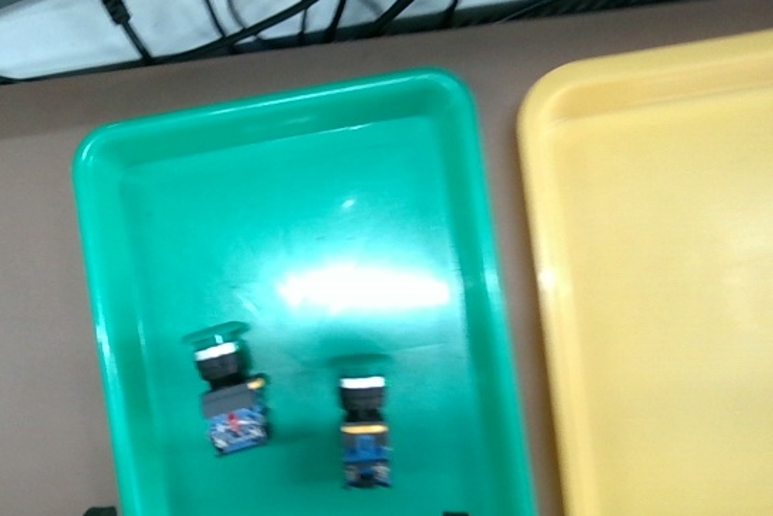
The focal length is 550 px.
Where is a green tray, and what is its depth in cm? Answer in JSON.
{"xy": [316, 216], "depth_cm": 35.8}
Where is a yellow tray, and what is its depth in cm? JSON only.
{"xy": [648, 145], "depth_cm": 34.4}
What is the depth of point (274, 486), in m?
0.36
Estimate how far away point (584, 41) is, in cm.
34.8
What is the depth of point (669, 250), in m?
0.34
